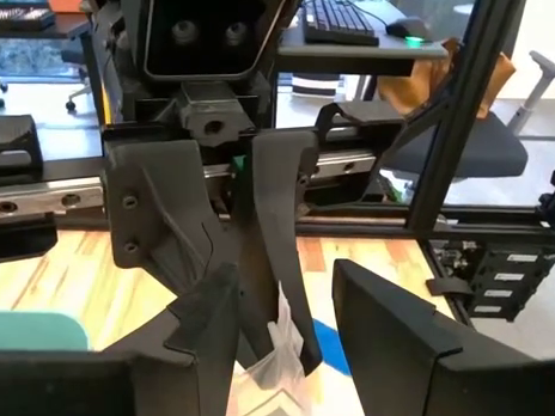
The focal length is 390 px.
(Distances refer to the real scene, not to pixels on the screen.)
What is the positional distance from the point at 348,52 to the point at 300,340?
2.679ft

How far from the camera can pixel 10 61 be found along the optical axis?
300.2 centimetres

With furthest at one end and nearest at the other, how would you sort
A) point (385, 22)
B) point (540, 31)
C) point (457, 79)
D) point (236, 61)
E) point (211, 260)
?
point (540, 31) > point (385, 22) > point (457, 79) > point (236, 61) > point (211, 260)

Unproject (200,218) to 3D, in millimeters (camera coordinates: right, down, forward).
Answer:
(-26, 3, 128)

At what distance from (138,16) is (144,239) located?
0.079 meters

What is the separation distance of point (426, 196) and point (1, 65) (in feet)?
12.064

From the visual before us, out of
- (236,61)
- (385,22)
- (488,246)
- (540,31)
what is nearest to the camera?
(236,61)

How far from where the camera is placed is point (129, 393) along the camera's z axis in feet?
0.113

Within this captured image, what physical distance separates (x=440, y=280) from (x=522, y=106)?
49.91 inches

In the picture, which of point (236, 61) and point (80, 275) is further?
point (80, 275)

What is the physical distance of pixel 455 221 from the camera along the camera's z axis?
65.8 cm

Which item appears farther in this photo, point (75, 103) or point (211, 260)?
point (75, 103)

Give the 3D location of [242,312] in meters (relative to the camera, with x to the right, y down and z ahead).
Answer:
(-0.011, 0.033, 0.122)

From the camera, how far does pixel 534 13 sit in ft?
8.802

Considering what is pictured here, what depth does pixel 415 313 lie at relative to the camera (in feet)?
0.241

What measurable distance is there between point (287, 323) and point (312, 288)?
0.438 m

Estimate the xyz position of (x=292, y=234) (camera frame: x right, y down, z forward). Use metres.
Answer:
(0.005, 0.009, 0.134)

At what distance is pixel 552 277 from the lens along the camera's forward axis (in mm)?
1584

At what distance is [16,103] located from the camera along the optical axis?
2.842 m

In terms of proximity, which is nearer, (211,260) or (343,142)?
(211,260)

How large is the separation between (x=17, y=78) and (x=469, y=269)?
369.5 cm

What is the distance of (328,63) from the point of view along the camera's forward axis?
853 millimetres

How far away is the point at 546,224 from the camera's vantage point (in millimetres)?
666
